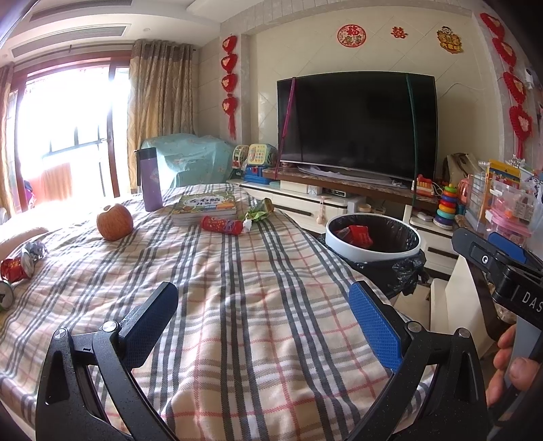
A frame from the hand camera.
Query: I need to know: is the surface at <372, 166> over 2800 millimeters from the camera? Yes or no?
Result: No.
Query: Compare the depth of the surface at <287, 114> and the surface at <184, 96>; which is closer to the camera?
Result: Out of the surface at <287, 114> and the surface at <184, 96>, closest to the camera is the surface at <287, 114>.
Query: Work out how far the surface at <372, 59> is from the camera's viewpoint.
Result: Measured from the camera, the surface at <372, 59> is 1025 millimeters away.
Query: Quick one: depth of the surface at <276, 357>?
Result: From the lens, the surface at <276, 357> is about 167 millimeters away.
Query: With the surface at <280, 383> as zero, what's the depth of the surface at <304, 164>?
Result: Measured from the camera, the surface at <304, 164> sits behind the surface at <280, 383> by 1408 millimeters.
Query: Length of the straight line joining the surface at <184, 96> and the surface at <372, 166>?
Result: From the surface at <184, 96> to the surface at <372, 166> it is 2454 millimeters.
